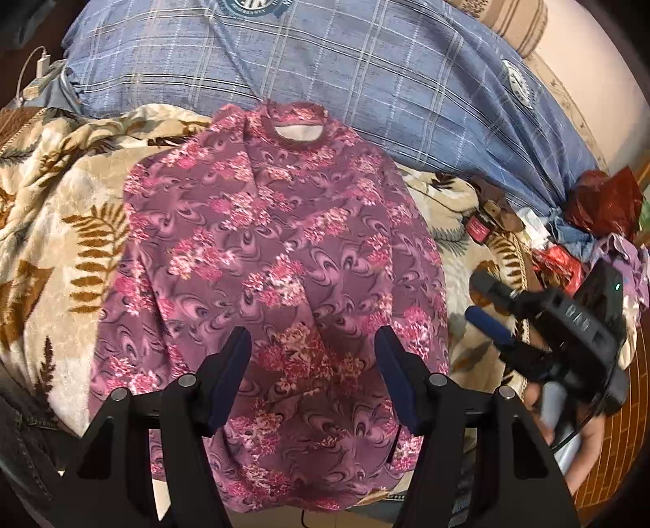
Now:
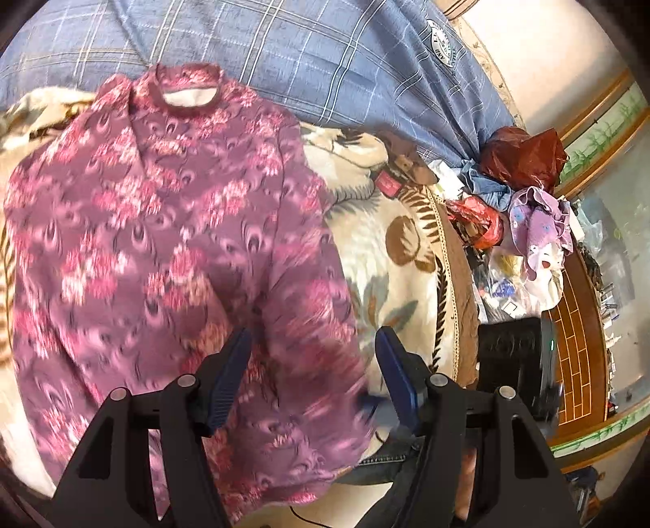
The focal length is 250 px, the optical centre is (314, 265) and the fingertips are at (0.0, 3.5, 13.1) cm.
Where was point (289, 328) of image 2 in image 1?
[367, 341]
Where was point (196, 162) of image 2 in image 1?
[303, 189]
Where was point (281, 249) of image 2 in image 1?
[373, 271]
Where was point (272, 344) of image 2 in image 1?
[347, 351]
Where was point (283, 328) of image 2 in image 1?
[362, 340]
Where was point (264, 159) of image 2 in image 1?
[364, 191]
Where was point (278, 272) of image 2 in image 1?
[370, 291]
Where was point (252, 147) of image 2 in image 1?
[353, 181]
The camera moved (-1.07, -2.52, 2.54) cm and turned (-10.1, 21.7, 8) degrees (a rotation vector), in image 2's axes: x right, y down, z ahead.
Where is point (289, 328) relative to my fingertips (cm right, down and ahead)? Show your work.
In image 1: (367, 341)
Lens distortion: small
Corrected for the turn = (367, 341) rotated by (10.1, -21.7, -8) degrees = (278, 293)
Disparity in y = 293 − 328 = -35 px
Pixels from centre = 293 − 265 = 28 px
Depth = (focal length × move down − pixels from centre × move ahead) / disparity = (250 × (-2.52) − 28 × 2.54) / (-35) = (-630 − 71.12) / (-35) = -701.12 / (-35) = 20.0 cm
Right of the camera ≈ -2.1 cm
Down from the camera ≈ 5.2 cm
Offset = (right, down, depth) − fingertips = (-2.1, 5.2, 20.0) − (0.0, 3.5, 13.1) = (-2.1, 1.7, 6.9) cm
Between the fingers? no
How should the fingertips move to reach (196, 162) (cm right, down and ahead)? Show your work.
In image 1: (303, 189)
Lens distortion: too large to triangulate
Depth ≈ 24.1 cm
Right of the camera ≈ -13.2 cm
Down from the camera ≈ -11.5 cm
Offset = (right, down, depth) − fingertips = (-13.2, -11.5, 24.1) − (0.0, 3.5, 13.1) = (-13.2, -15.0, 11.0) cm
Between the fingers? no
